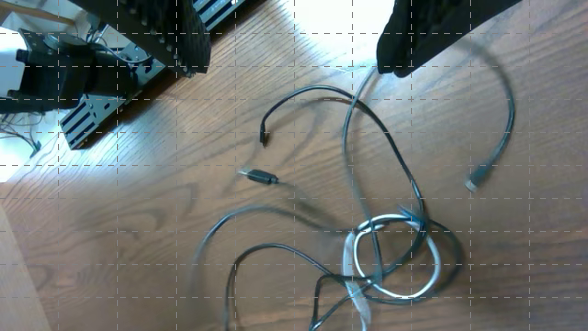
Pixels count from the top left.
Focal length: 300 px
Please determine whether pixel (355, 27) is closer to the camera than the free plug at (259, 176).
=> Yes.
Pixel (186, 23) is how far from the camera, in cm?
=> Somewhere near 8.8 cm.
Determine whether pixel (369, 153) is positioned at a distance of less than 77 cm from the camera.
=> Yes.
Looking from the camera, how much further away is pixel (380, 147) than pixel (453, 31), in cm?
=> About 28.7 cm.
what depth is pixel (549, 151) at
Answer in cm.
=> Somewhere near 28.7 cm.
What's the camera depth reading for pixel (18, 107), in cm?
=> 34.8 cm or so.
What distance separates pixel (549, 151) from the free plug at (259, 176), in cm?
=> Around 32.6 cm.
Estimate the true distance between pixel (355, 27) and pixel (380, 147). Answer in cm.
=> Roughly 14.4 cm.
